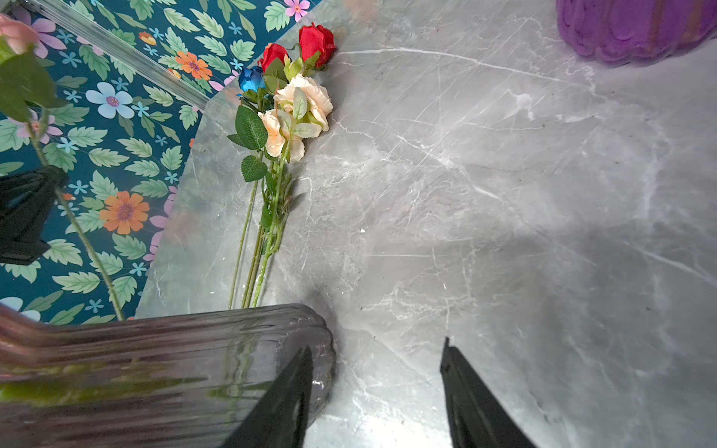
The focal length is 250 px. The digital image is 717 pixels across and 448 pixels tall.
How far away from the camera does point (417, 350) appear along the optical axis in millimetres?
192

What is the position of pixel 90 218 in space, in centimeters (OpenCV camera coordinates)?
(-68.6, 0.6, 60.5)

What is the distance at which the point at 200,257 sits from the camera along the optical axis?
0.470 meters

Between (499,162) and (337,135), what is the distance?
8.30 inches

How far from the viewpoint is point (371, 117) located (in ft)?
1.004

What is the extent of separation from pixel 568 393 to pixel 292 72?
0.408 metres

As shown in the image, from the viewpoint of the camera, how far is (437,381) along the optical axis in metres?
0.177

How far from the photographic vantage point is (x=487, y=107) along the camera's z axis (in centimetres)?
22.0

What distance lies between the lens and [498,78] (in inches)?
8.78

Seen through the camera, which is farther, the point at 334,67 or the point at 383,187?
the point at 334,67

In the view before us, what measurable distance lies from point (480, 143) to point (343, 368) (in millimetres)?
220

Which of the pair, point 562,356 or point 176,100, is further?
point 176,100

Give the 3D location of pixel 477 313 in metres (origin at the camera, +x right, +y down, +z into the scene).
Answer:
(0.072, 0.064, 0.176)

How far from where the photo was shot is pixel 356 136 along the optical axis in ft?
1.022

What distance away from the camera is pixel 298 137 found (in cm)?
34.9

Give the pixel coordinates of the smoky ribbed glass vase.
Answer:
(155, 369)

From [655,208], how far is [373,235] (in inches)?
7.60

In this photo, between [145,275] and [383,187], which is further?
[145,275]
